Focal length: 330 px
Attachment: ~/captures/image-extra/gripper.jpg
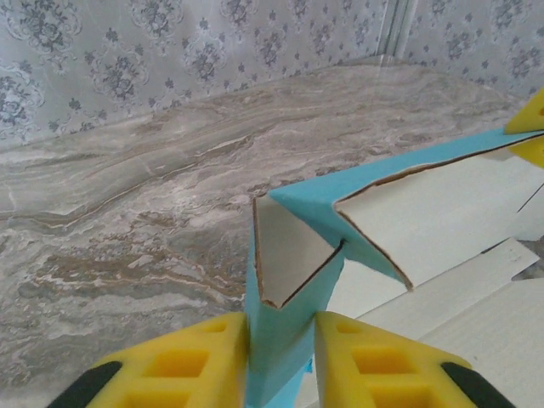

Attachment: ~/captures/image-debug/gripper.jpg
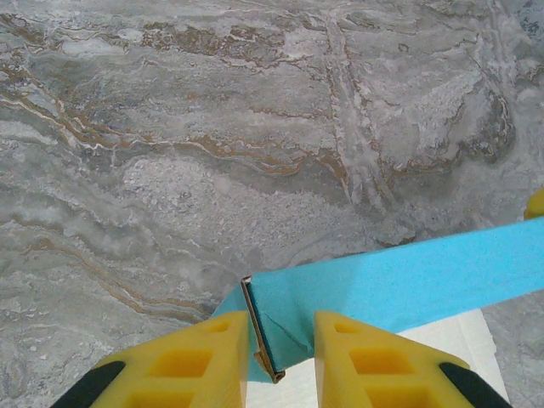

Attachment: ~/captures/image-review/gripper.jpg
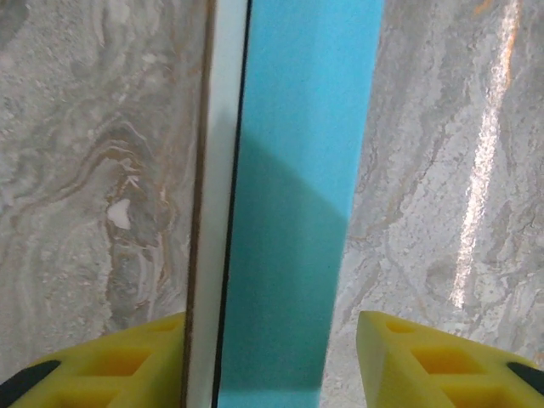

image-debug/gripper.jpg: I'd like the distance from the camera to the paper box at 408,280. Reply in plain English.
The camera is 114 mm from the paper box at 408,280.
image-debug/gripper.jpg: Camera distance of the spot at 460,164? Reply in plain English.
It's about 323 mm away.
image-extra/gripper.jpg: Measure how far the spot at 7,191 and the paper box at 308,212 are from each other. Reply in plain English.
Straight line: 307 mm.
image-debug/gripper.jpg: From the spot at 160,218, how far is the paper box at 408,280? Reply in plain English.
Estimated: 158 mm.
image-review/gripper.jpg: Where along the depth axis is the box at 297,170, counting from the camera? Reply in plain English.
The depth is 73 mm.
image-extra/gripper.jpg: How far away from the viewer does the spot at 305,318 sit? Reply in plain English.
I'd estimate 81 mm.
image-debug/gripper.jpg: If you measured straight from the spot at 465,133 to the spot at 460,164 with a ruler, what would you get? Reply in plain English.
I'd say 40 mm.
